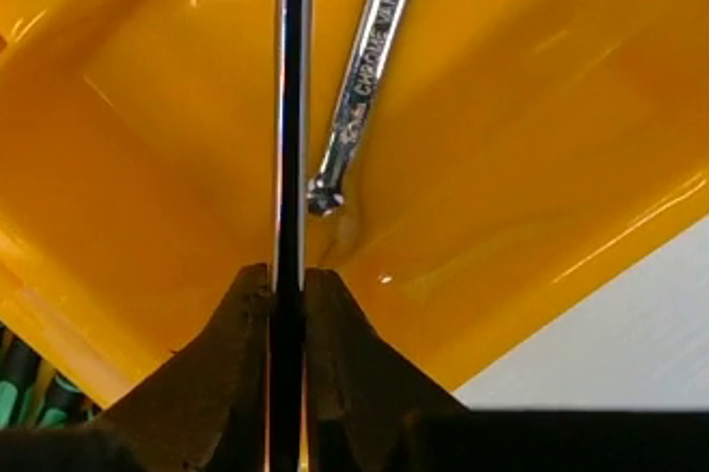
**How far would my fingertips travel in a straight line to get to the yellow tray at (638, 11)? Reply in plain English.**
The yellow tray at (638, 11) is 12.8 cm away.

